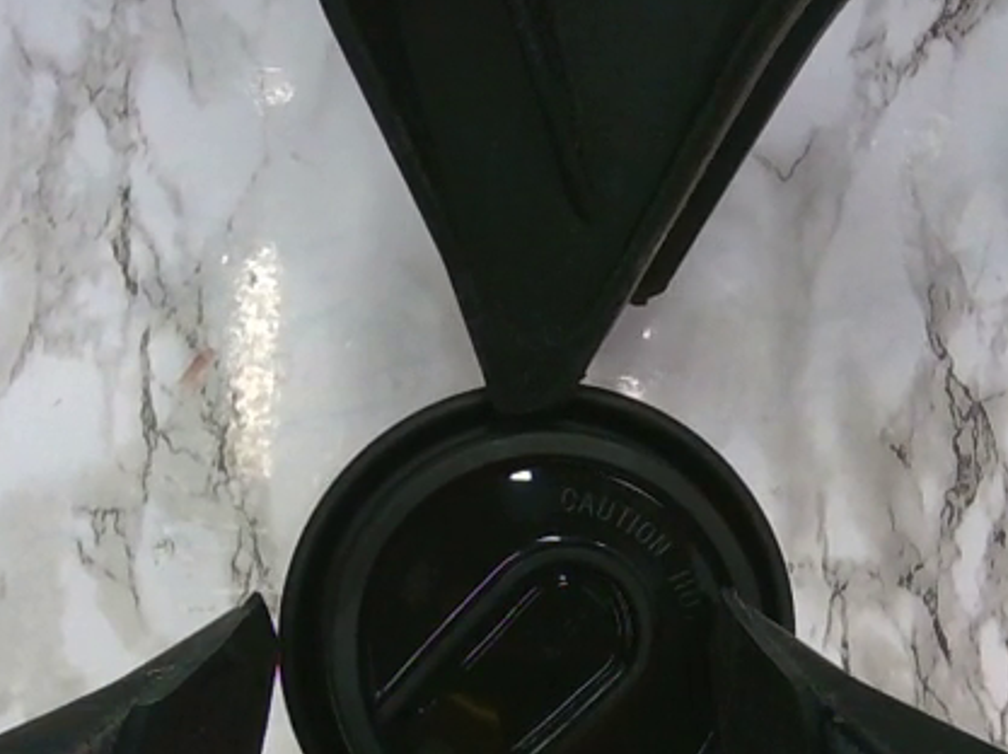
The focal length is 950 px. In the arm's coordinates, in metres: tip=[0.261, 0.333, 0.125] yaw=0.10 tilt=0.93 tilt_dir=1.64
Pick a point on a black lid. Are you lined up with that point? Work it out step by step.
Black lid: pixel (499, 617)
Going straight down, the gripper lands at: (489, 633)
Error right in the picture ≈ 0.001 m
Error up in the picture ≈ 0.002 m
Picture right, in the arm's axes = (cos(yaw), sin(yaw)) = (cos(0.10), sin(0.10)) = (0.995, 0.100)
Picture up, in the arm's axes = (-sin(yaw), cos(yaw)) = (-0.100, 0.995)
Move = error right * picture right + error up * picture up = 0.001 * (0.995, 0.100) + 0.002 * (-0.100, 0.995) = (0.001, 0.002) m
Goal = tip + move = (0.261, 0.333) + (0.001, 0.002) = (0.262, 0.335) m
Distance to move = sqrt(0.001^2 + 0.002^2) = 0.002 m
Lined up (within 0.02 m)? 0.002 < 0.02, so yes
